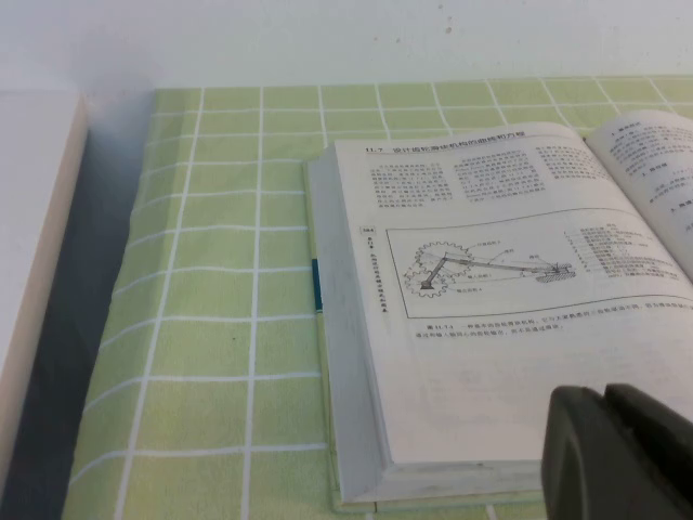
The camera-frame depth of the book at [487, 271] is 0.35 m.
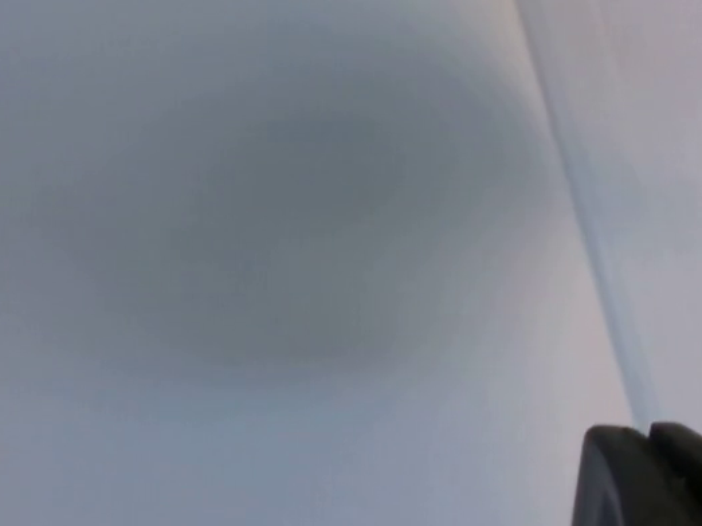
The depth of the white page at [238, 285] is 0.20 m.
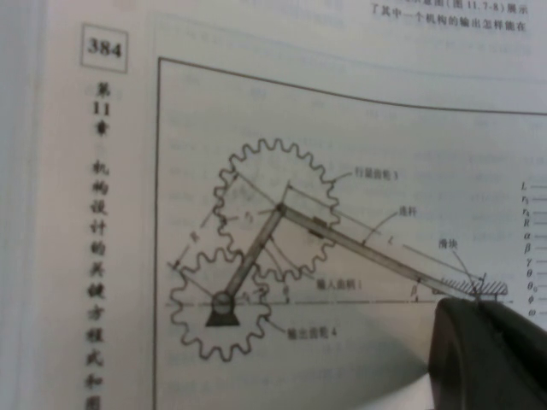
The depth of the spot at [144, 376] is 0.10 m.
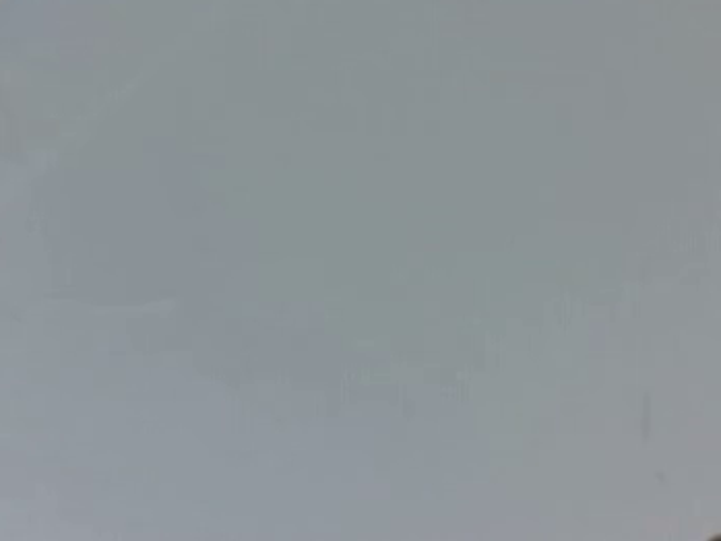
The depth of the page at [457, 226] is 0.20 m.
